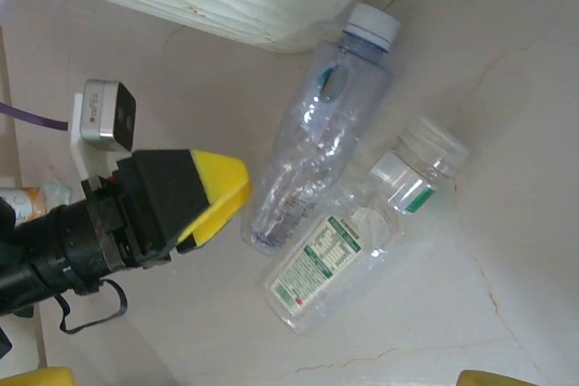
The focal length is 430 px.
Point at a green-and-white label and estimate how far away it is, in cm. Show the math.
Position in the image: (332, 245)
Edge pixels: (279, 299), (354, 224)
Apparent size = √((354 − 279)² + (299 − 224)²) = 106 px
Real size ≈ 7.2 cm
Distance = focal length × real size / apparent size = 430 × 7.2 / 106 = 29.2 cm
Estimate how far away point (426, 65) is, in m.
0.28
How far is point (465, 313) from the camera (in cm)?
27.7
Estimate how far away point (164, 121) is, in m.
0.46
